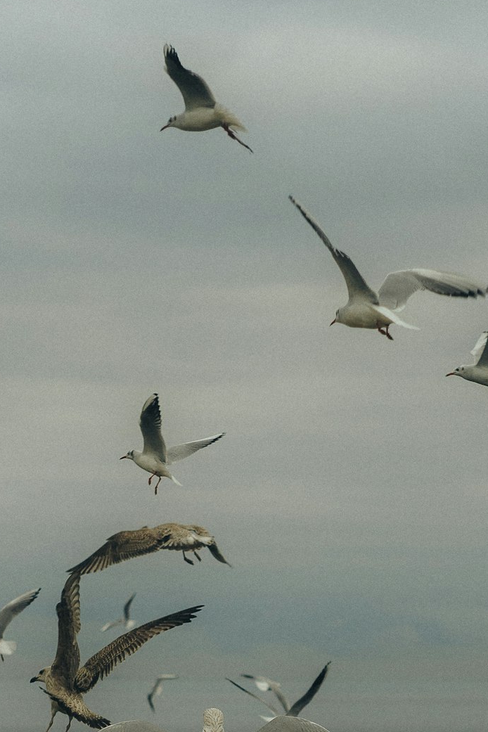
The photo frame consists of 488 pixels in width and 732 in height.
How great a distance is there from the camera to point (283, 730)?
12437mm

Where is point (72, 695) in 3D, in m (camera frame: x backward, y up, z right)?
(-15.73, -3.79, -1.98)

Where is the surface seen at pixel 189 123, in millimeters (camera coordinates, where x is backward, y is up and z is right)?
(-17103, 3077, -690)

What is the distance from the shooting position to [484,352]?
17079 mm

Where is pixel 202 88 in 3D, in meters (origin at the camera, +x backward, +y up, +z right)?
(-16.70, 3.44, -0.52)

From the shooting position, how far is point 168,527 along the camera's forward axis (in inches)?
656

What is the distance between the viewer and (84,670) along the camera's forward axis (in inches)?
601

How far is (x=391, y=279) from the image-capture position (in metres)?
16.2

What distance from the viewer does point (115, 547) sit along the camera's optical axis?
16.5 meters

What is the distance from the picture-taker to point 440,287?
1599cm

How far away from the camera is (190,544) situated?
53.4 ft

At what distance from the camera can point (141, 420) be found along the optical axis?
689 inches
